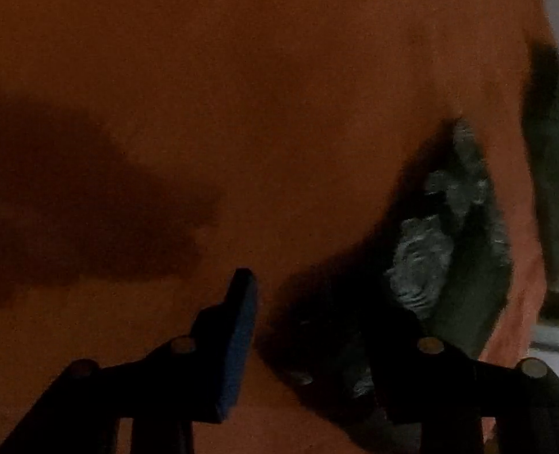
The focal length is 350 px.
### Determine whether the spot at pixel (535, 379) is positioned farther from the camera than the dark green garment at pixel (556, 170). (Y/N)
N

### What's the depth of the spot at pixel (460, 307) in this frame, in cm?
25.7 cm

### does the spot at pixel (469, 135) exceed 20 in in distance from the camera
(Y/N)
N

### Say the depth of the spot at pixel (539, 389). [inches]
2.5 in

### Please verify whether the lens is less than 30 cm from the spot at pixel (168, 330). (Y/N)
Y

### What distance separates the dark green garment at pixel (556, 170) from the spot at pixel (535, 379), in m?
0.608 m

